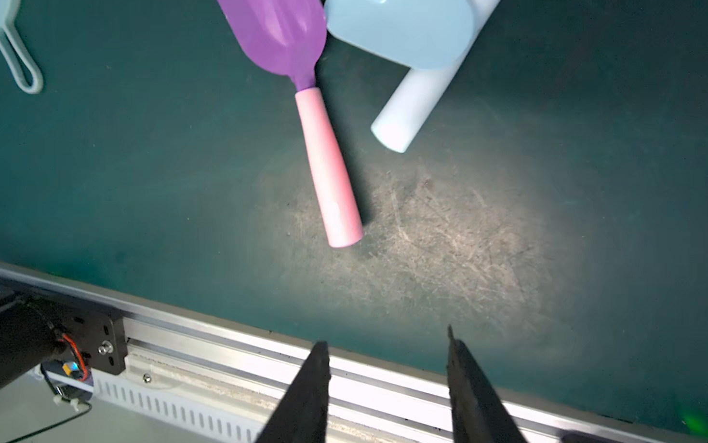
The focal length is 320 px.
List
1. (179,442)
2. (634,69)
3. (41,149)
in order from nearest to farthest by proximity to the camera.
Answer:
(634,69)
(41,149)
(179,442)

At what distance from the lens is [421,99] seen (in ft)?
0.592

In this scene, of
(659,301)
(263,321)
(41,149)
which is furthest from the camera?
(41,149)

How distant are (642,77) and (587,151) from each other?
0.045 meters

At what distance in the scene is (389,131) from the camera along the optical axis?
0.616ft

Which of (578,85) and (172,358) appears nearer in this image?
(578,85)

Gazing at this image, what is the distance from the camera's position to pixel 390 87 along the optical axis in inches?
8.07

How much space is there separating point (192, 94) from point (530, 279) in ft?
0.910

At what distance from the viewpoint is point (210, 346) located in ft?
1.063

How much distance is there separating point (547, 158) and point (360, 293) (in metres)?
0.160

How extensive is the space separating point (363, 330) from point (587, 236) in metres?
0.173

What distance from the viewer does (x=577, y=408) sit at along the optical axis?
0.235m

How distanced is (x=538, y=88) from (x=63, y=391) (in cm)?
55.3

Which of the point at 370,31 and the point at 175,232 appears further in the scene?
the point at 175,232

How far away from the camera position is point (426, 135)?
20.8 cm

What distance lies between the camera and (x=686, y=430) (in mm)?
215

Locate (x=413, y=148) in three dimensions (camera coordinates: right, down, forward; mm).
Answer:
(41, -47, 213)

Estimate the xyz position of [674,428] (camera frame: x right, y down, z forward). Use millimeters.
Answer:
(217, 130, 217)

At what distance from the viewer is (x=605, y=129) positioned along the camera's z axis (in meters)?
0.174

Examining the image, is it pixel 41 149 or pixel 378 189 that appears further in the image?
pixel 41 149

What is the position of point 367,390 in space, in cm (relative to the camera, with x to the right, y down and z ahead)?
(1.2, 12.9, 28.6)

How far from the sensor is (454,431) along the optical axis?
9.4cm

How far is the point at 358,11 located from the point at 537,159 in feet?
0.455
